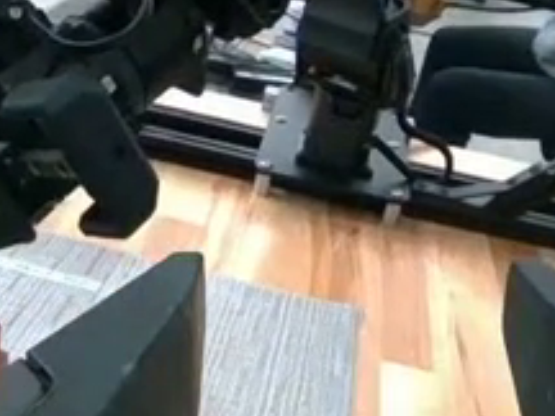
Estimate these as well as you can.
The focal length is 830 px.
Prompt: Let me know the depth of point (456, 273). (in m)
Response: 0.622 m

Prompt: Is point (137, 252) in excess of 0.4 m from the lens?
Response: yes

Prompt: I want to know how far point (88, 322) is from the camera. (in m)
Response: 0.084 m

